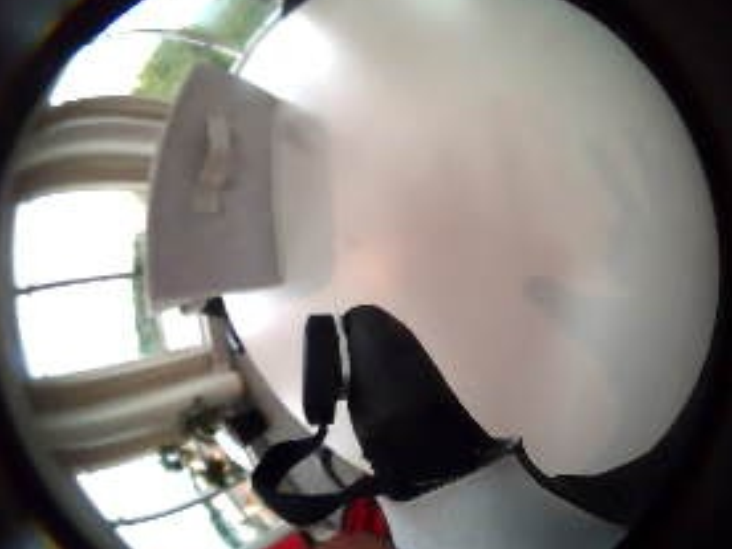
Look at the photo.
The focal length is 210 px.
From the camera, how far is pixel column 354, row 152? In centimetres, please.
16.9 centimetres

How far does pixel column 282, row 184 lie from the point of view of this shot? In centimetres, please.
21.9 centimetres

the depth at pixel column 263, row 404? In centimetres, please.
131.4 centimetres

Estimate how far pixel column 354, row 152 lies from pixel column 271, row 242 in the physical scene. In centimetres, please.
13.7 centimetres

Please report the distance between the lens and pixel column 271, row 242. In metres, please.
0.223 metres

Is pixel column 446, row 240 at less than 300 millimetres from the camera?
yes

